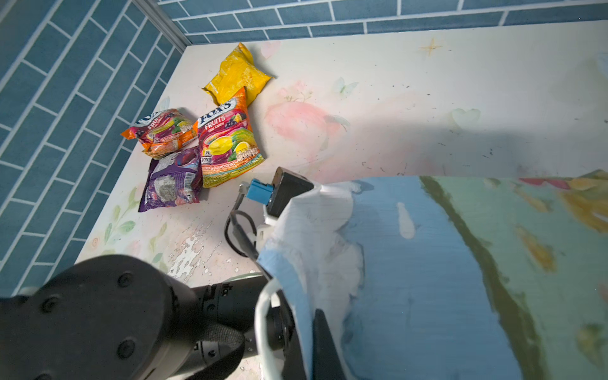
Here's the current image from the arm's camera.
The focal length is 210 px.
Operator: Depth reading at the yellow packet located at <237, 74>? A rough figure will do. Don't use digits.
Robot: Forty-three centimetres
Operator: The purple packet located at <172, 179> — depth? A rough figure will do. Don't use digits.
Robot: Forty centimetres
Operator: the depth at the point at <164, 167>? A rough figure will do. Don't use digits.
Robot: Forty-two centimetres
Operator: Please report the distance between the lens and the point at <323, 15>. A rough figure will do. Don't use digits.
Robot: Forty-three centimetres
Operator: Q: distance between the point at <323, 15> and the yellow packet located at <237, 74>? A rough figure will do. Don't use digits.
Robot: Twenty centimetres
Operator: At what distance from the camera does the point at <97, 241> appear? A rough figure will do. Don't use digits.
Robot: Fifty-one centimetres
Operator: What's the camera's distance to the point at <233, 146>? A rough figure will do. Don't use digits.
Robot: Thirty-nine centimetres
